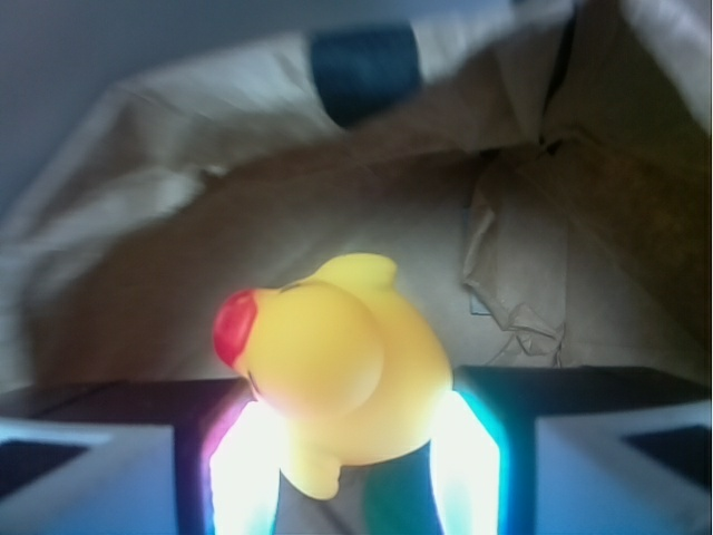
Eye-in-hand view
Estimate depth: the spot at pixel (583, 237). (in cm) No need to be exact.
approx. 15 cm

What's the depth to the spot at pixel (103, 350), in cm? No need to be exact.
approx. 13 cm

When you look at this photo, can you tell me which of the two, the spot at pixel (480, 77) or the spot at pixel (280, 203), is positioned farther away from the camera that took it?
the spot at pixel (280, 203)

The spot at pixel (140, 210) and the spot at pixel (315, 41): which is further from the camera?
the spot at pixel (140, 210)

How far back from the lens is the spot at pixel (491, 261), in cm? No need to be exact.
approx. 15 cm

